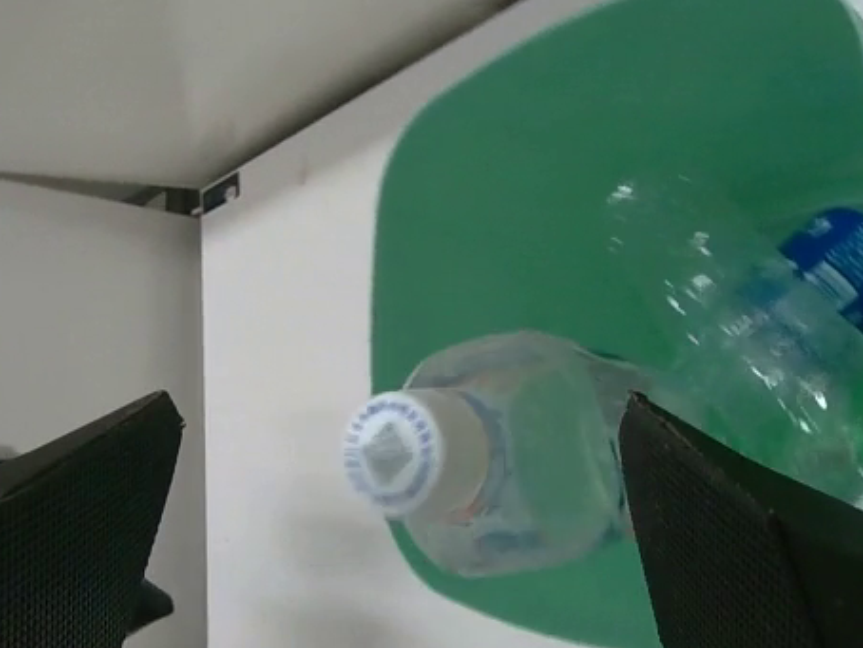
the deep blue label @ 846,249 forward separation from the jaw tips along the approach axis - 176mm
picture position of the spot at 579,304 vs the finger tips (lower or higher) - higher
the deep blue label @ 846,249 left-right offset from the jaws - right by 208mm
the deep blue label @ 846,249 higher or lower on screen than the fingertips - higher
